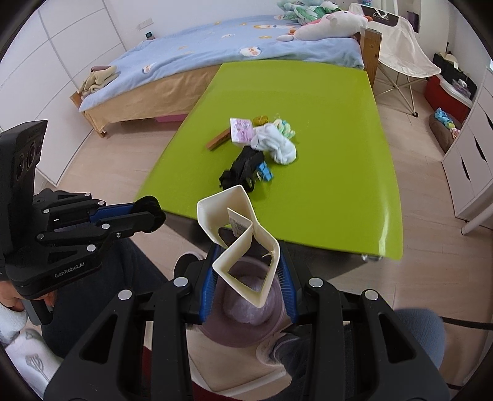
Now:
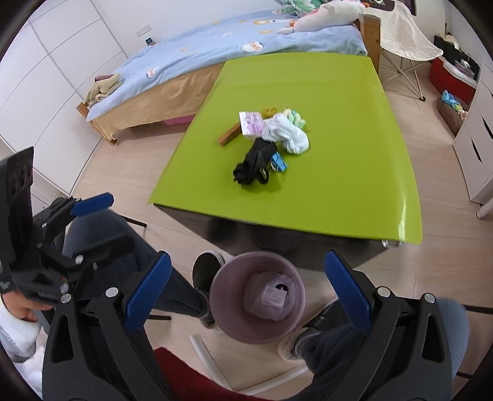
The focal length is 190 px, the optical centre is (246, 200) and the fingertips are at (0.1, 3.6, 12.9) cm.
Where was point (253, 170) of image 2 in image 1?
[239, 178]
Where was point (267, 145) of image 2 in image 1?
[255, 154]
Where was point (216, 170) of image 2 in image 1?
[202, 175]
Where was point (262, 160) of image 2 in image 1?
[248, 169]
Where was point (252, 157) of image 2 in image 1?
[239, 165]
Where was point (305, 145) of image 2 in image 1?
[293, 156]
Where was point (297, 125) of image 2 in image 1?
[286, 135]
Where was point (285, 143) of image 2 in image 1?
[272, 153]
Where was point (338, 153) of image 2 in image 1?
[325, 166]
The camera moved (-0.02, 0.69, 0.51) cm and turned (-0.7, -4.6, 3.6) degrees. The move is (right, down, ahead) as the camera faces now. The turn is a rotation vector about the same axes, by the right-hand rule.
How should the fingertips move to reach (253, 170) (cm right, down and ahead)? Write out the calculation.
Same point in image 1: (239, 178)
Lens distortion: small
With the camera's turn undone = (239, 178) rotated by (0.7, 4.6, -3.6) degrees = (253, 176)
Shift in y = 176 - 170 = 6 px, too small to triangulate
Depth by eye ≈ 23.6 cm
Right of the camera = (x - centre x) · depth / focal length = (253 - 246) · 23.6 / 190 = 0.9 cm
Down from the camera = (y - centre y) · depth / focal length = (170 - 200) · 23.6 / 190 = -3.7 cm
Offset = (right, down, depth) - fingertips = (0.9, -3.7, 23.6) - (0.1, 3.6, 12.9) = (0.8, -7.3, 10.7) cm
Between the fingers? no
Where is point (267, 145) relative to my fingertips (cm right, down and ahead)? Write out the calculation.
Same point in image 1: (255, 154)
Lens distortion: small
With the camera's turn undone = (255, 154) rotated by (0.7, 4.6, -3.6) degrees = (267, 150)
Shift in y = 150 - 145 = 5 px, too small to triangulate
Depth by eye ≈ 26.0 cm
Right of the camera ≈ 3.0 cm
Down from the camera ≈ -7.7 cm
Offset = (right, down, depth) - fingertips = (3.0, -7.7, 26.0) - (0.1, 3.6, 12.9) = (2.9, -11.3, 13.1) cm
Between the fingers? no
